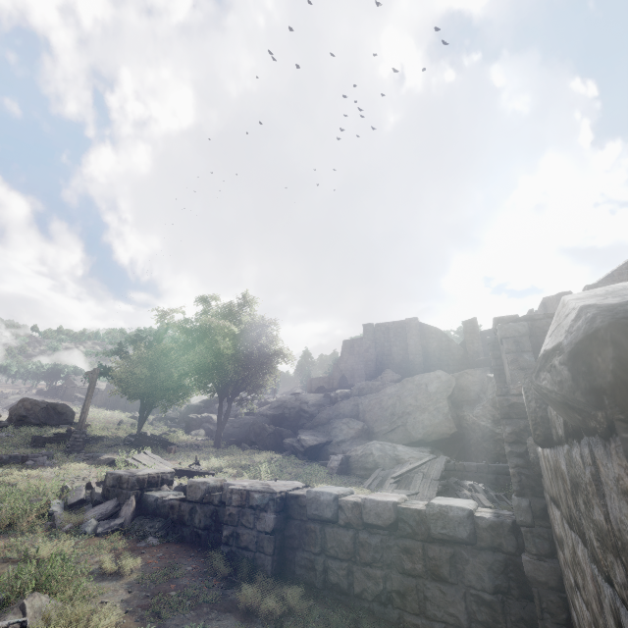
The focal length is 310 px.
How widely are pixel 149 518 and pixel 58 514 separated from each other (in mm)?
2149

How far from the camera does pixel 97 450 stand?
61.4 feet

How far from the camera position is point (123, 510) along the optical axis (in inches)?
301

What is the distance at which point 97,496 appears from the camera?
852 cm

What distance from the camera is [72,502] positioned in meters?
8.24

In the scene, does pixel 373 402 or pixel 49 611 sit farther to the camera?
pixel 373 402

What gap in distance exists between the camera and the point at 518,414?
181 inches

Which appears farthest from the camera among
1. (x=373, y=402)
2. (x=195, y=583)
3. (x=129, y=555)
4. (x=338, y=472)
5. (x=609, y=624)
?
(x=373, y=402)

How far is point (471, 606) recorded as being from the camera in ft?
14.5

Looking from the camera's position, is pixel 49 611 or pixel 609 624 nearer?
pixel 609 624

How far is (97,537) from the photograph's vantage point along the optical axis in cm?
699

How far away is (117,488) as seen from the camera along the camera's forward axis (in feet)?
27.6

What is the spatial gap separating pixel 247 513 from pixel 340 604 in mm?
2217

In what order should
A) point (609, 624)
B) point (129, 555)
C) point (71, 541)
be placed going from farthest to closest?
point (71, 541)
point (129, 555)
point (609, 624)

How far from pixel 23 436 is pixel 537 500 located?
3161cm

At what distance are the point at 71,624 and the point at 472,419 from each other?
21990 mm

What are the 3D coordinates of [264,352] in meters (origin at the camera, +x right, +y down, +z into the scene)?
(-4.46, 3.49, 28.28)

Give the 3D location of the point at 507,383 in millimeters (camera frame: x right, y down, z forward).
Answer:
(7117, 2540, 11531)

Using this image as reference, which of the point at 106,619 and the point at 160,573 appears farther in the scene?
the point at 160,573

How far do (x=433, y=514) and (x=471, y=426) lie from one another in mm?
18683

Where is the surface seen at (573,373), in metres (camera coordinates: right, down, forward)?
(0.69, 0.16, 0.84)

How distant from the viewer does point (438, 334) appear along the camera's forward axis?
3155 centimetres

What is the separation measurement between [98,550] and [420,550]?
6.26 m
